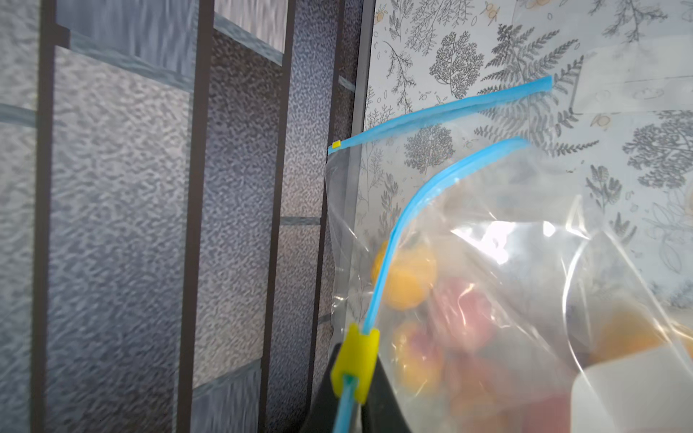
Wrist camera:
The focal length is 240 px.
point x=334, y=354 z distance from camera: 8.6 cm.
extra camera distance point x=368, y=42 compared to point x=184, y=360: 12.5 cm.
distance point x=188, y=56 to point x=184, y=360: 27.5 cm.
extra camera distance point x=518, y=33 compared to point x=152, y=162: 3.2 cm.
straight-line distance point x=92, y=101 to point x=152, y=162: 5.2 cm.
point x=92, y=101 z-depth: 18.0 cm.
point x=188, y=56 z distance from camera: 22.4 cm.
